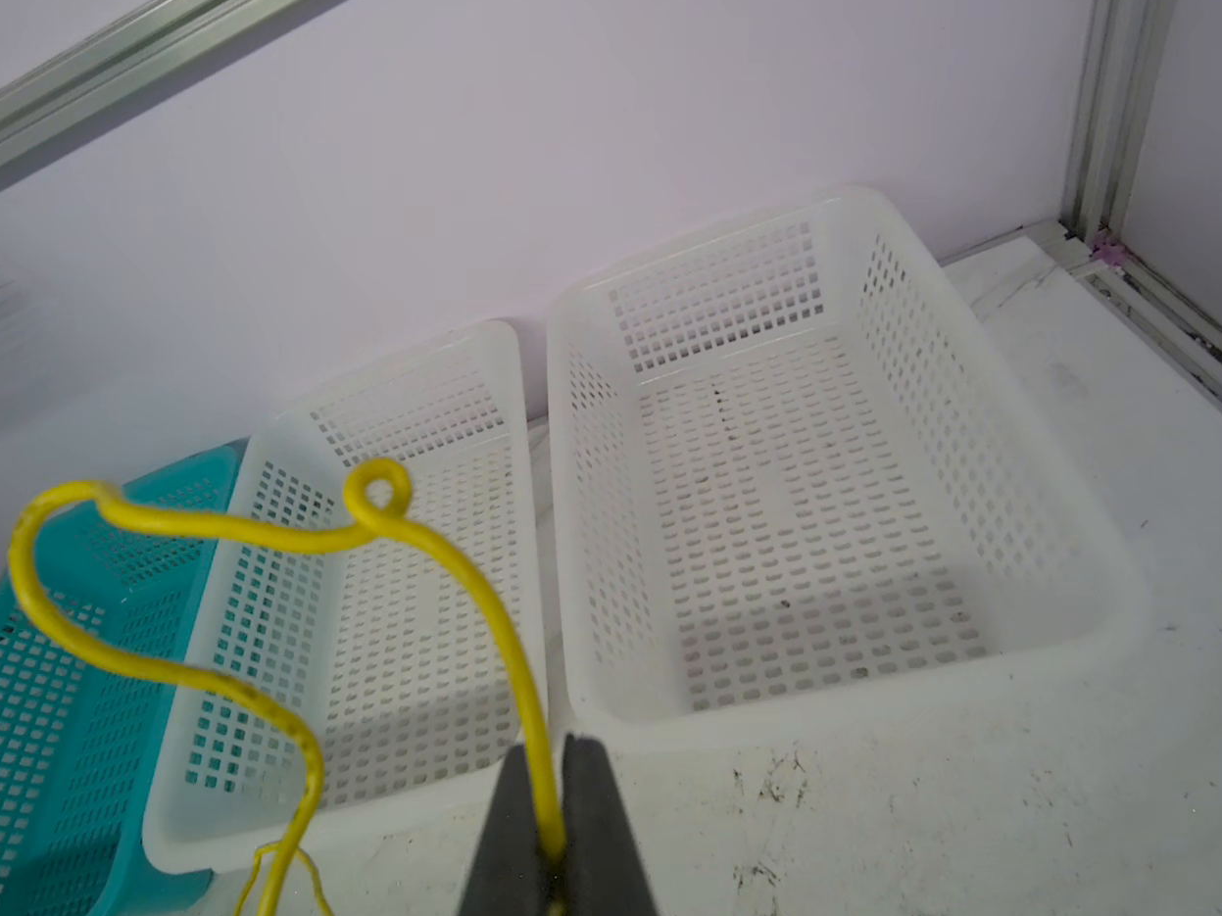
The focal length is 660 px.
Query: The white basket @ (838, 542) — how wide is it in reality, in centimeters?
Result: It's about 26.3 centimeters across.
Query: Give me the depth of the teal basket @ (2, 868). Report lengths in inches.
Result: 20.5 inches or so.
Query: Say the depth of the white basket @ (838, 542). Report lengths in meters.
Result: The depth is 0.437 meters.
